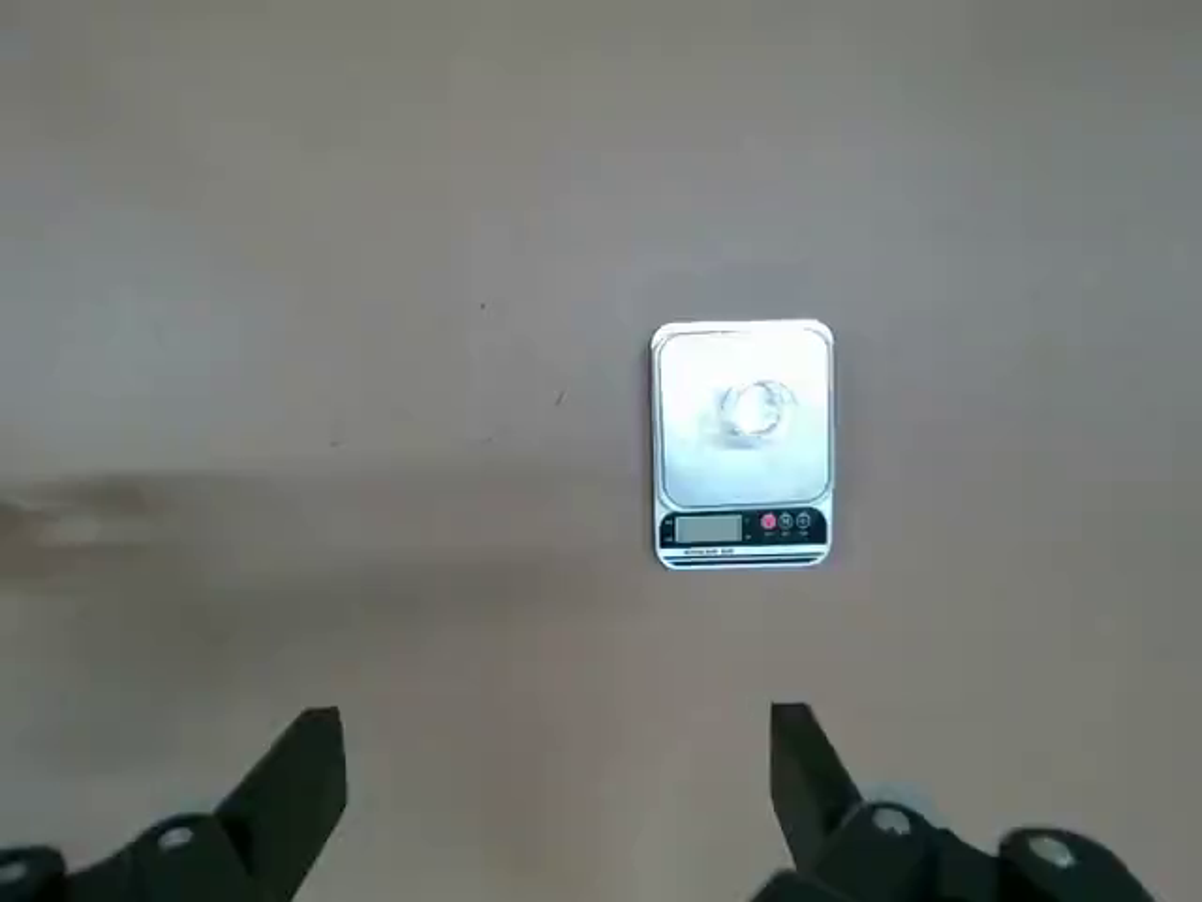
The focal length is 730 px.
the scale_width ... 143 millimetres
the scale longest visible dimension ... 201 millimetres
